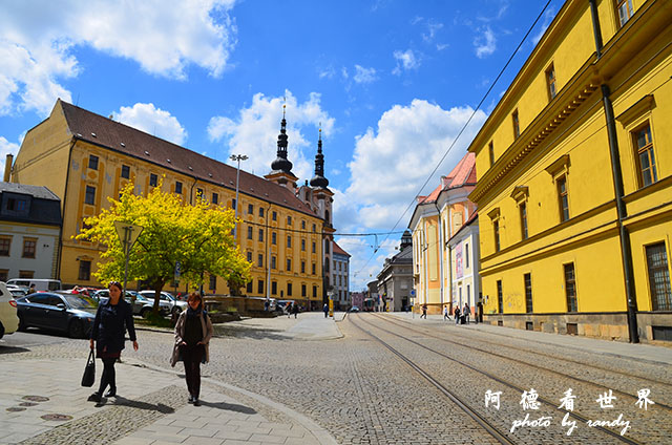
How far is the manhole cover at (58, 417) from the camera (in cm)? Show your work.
Edge pixels: (40, 417), (72, 417)
Real span: about 36.7 cm
Apparent span = 72 - 40 = 32 px
Focal length: about 460 px
Distance = focal length * real span / apparent span = 460 * 36.7 / 32 = 527.6 cm
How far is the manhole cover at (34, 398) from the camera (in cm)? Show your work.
Edge pixels: (22, 397), (48, 400)
Real span: about 35.8 cm
Apparent span = sqrt((48 - 22)^2 + (400 - 397)^2) = 26 px
Distance = focal length * real span / apparent span = 460 * 35.8 / 26 = 633.4 cm
